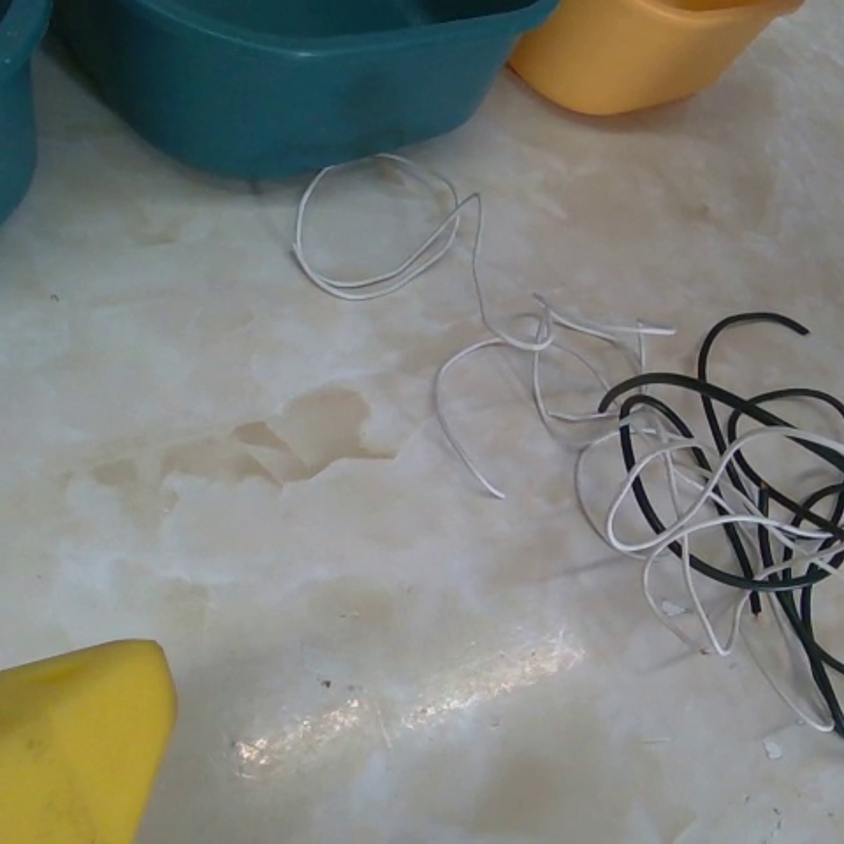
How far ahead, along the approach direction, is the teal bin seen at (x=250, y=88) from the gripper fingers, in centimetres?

13.4

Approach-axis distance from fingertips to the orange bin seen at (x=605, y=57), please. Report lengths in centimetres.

24.8

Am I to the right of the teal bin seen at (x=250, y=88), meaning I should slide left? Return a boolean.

True

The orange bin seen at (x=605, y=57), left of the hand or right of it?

right

